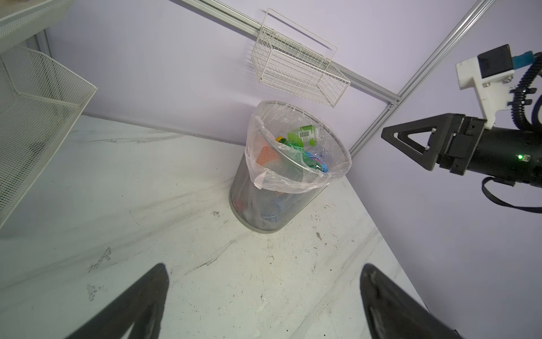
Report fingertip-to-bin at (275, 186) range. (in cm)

30.3 centimeters.

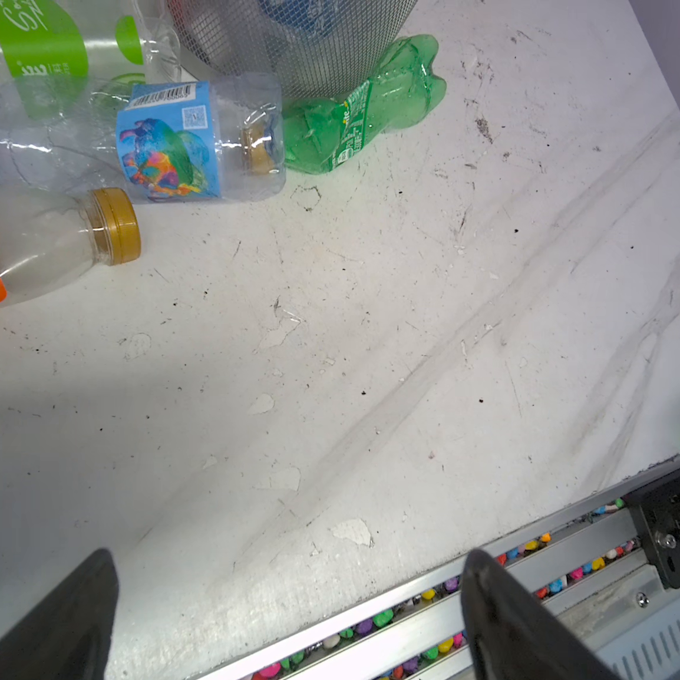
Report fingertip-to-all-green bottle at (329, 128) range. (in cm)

26.2 centimeters.

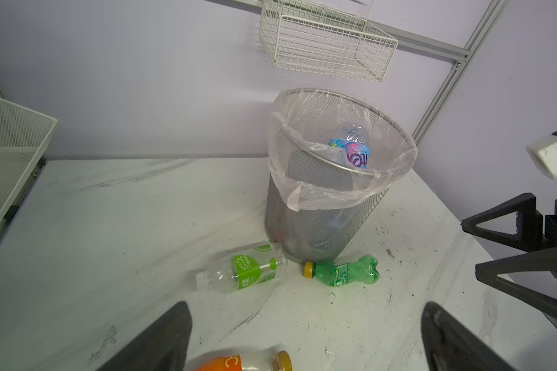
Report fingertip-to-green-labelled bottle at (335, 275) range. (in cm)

39.4 centimeters.

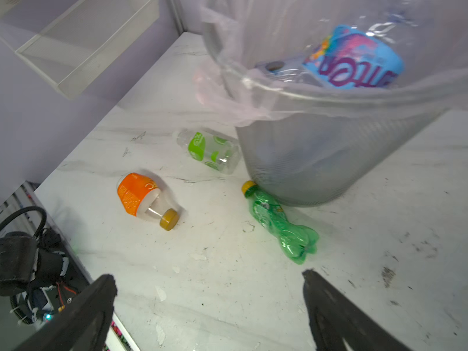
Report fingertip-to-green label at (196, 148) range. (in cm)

33.6 centimeters.

